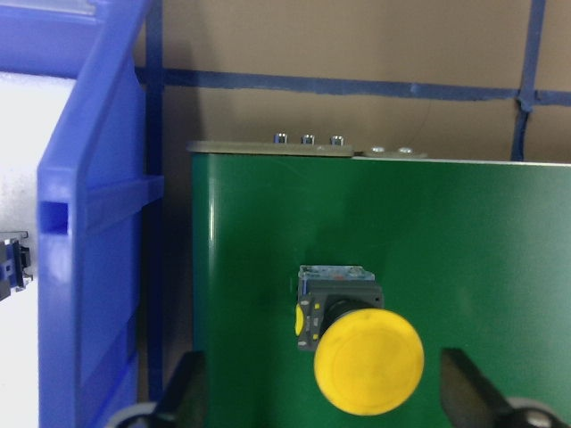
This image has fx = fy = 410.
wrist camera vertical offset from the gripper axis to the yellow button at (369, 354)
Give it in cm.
To bring the jaws onto the yellow button at (369, 354) vertically in the wrist view, the gripper should travel 0.6 centimeters up.

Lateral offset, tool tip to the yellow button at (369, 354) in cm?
Compared with the fingertips, the yellow button at (369, 354) sits off to the side by 1.8 centimeters to the right.

